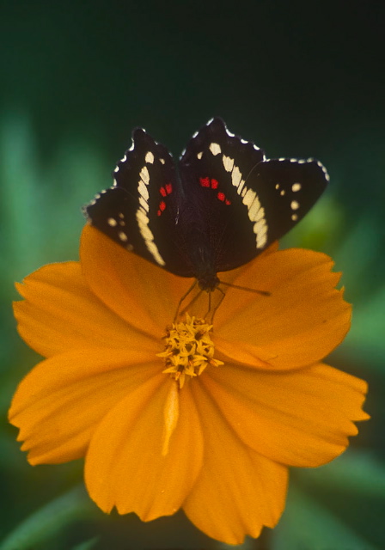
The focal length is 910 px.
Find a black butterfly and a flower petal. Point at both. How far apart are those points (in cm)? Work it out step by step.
Black butterfly: pixel (204, 202), depth ≈ 16.2 cm
Flower petal: pixel (290, 410), depth ≈ 15.6 cm
Difference in the image plane ≈ 3.9 cm
Depth difference = 16.2 - 15.6 = 0.6 cm
Total distance = √(difference in the image plane² + depth difference²) = √(3.9² + 0.6²) = 3.9 cm
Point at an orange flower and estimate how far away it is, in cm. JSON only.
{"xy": [195, 396], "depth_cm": 16.1}
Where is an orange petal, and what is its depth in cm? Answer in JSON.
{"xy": [233, 481], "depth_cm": 15.3}
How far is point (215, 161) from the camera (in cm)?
16.2
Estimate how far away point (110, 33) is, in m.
0.190
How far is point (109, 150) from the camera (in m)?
0.187
